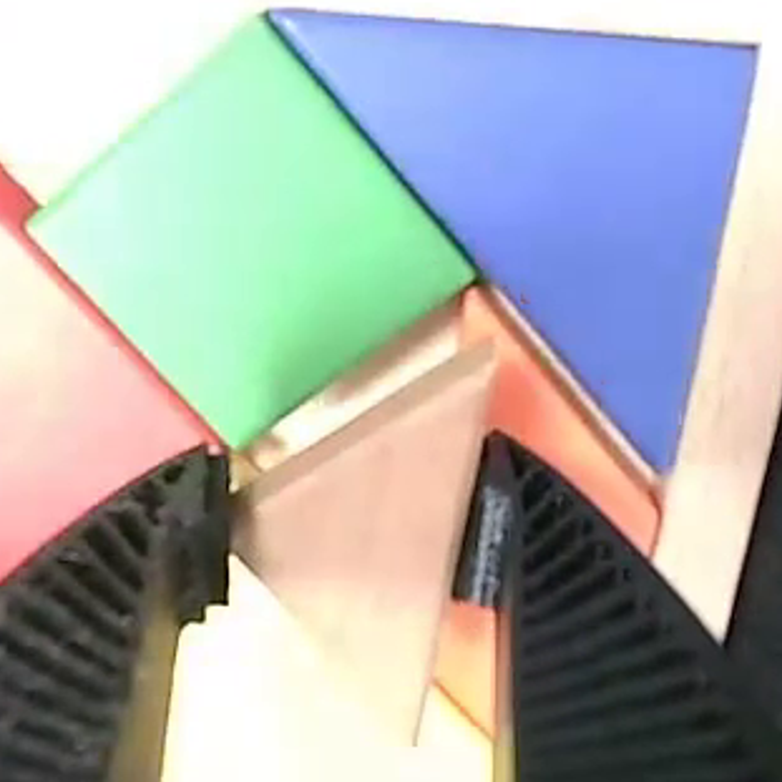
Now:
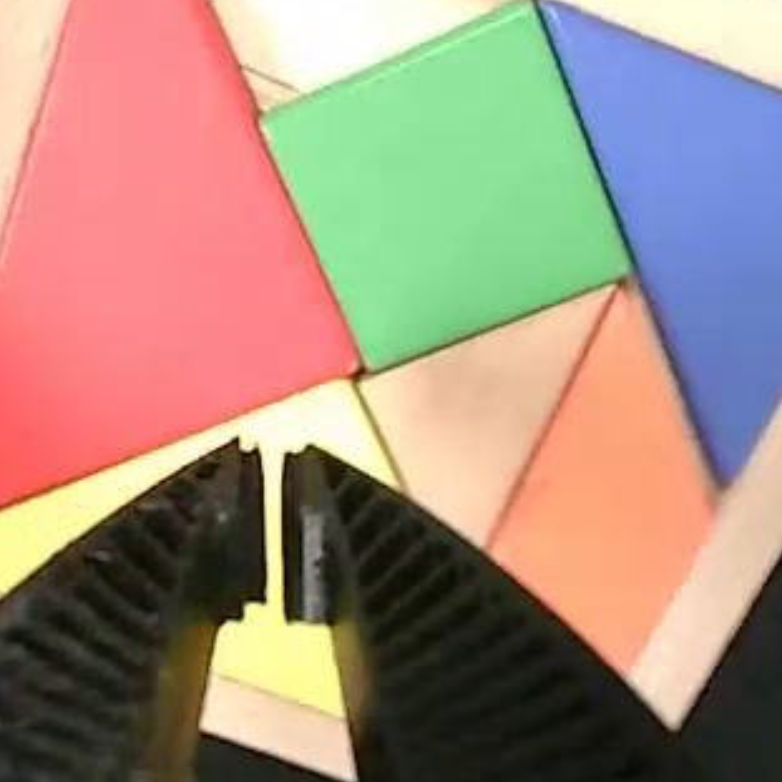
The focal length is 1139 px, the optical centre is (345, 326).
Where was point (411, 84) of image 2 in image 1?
[169, 139]
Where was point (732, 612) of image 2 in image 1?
[719, 605]
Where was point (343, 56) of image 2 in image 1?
[98, 127]
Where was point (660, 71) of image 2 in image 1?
[433, 48]
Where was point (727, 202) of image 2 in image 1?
[557, 169]
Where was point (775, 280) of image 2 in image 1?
[640, 239]
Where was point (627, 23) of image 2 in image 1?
[377, 7]
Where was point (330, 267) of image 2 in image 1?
[154, 353]
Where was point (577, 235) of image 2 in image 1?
[403, 249]
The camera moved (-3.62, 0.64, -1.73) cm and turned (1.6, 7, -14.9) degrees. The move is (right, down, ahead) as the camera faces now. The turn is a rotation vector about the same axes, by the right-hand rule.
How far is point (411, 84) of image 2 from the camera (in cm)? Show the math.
In image 1: (169, 139)
Lens distortion: small
Corrected for the turn = (169, 139) rotated by (-1.6, -7, 14.9) degrees = (78, 109)
Disparity in x = 78 - 411 = -333 px
Pixels from centre = 78 - 345 = -267 px
Depth = (focal length * move right - pixels from centre * move ahead) / disparity = (1139 * (-3.62) - (-267) * (-1.73)) / (-333) = (-4123.18 - 461.91) / (-333) = -4585.09 / (-333) = 13.8 cm
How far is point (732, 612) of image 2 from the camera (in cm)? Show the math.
In image 1: (719, 605)
Lens distortion: small
Corrected for the turn = (719, 605) rotated by (-1.6, -7, 14.9) degrees = (488, 698)
Disparity in x = 488 - 732 = -244 px
Pixels from centre = 488 - 345 = 143 px
Depth = (focal length * move right - pixels from centre * move ahead) / disparity = (1139 * (-3.62) - 143 * (-1.73)) / (-244) = (-4123.18 - (-247.39)) / (-244) = -3875.79 / (-244) = 15.9 cm
